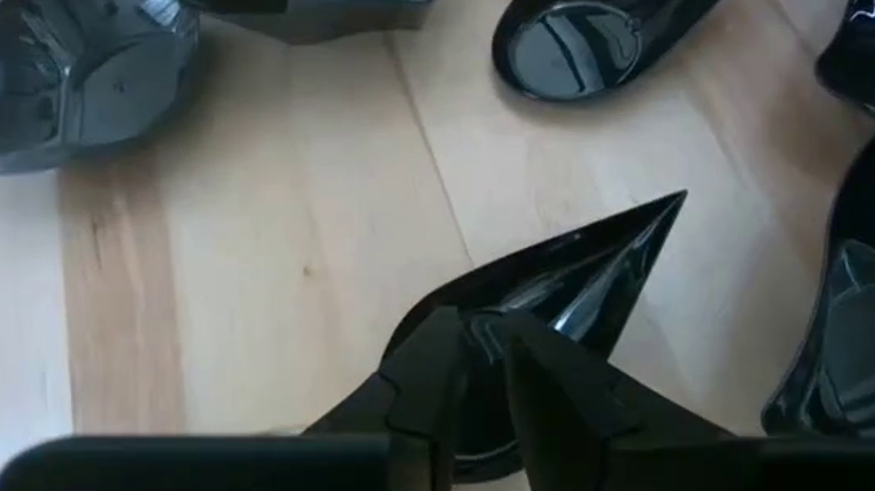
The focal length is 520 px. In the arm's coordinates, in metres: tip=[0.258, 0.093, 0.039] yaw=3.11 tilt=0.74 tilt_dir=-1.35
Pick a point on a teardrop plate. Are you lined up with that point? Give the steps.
Teardrop plate: at (553, 293)
Where the gripper would land, going straight down: (503, 354)
Error right in the image ~ 0.016 m
Error up in the image ~ 0.012 m
Image right, in the arm's axes = (cos(yaw), sin(yaw)) = (cos(3.11), sin(3.11)) = (-1.000, 0.032)
Image up, in the arm's axes = (-sin(yaw), cos(yaw)) = (-0.032, -1.000)
Move = error right * image right + error up * image up = 0.016 * (-1.000, 0.032) + 0.012 * (-0.032, -1.000) = (-0.016, -0.011) m
New position = tip + move = (0.258, 0.093) + (-0.016, -0.011) = (0.242, 0.082) m
Distance to move = sqrt((-0.016)**2 + (-0.011)**2) = 0.019 m
Lined up (within 0.02 m)? 0.019 < 0.02, so yes
